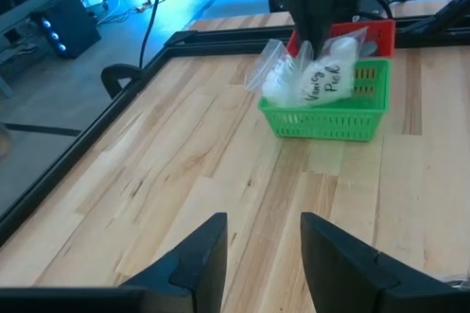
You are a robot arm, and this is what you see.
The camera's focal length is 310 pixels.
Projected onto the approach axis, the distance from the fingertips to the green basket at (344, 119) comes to 26.4 cm.
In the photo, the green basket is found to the right of the gripper.
